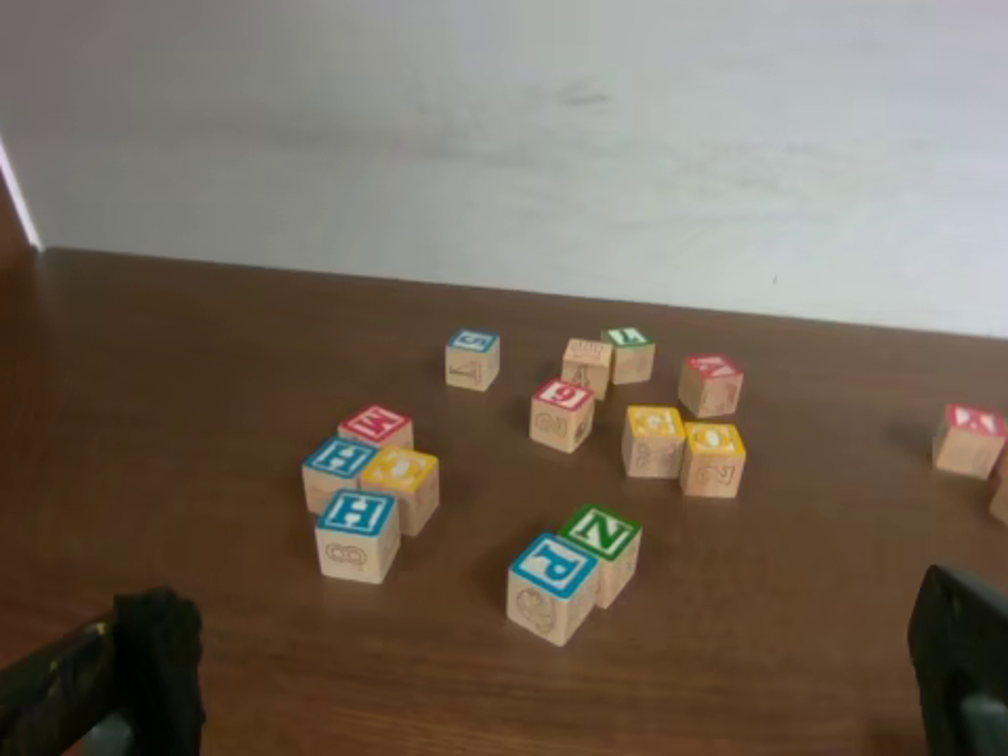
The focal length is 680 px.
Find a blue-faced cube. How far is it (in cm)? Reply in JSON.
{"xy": [555, 570], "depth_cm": 29.2}
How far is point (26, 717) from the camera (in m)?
0.062
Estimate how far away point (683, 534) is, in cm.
36.0
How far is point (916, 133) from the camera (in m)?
0.524
